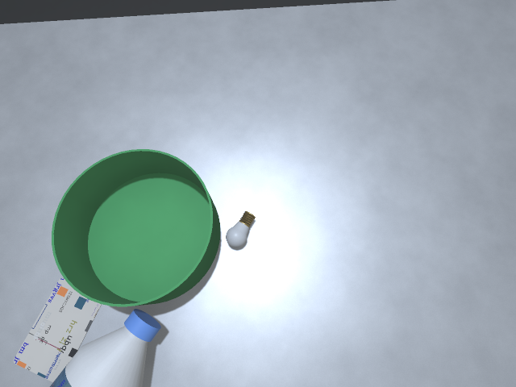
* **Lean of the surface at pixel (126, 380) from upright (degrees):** 33
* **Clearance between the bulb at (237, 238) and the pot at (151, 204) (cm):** 0.7
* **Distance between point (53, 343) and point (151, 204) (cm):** 16.5
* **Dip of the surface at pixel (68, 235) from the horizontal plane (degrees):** 90
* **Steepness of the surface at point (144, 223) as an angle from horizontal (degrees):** 0
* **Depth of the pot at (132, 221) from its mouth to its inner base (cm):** 5.8
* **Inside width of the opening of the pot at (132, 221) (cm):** 14.3
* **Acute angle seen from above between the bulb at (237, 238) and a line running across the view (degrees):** 59
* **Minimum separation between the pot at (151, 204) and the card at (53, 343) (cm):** 0.7
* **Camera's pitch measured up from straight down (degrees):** 18
